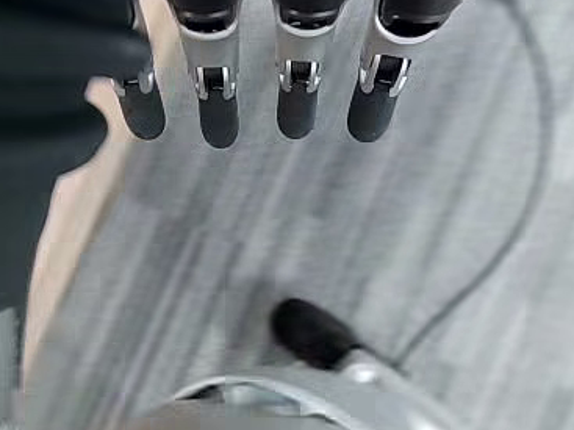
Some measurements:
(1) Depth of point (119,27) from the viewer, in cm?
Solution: 6.2 centimetres
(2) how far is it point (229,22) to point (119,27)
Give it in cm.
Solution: 7.8 centimetres
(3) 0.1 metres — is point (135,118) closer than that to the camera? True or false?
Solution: false
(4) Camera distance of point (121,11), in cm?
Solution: 6.1 centimetres
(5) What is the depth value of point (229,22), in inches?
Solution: 5.3 inches
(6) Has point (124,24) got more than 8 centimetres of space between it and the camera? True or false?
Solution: false
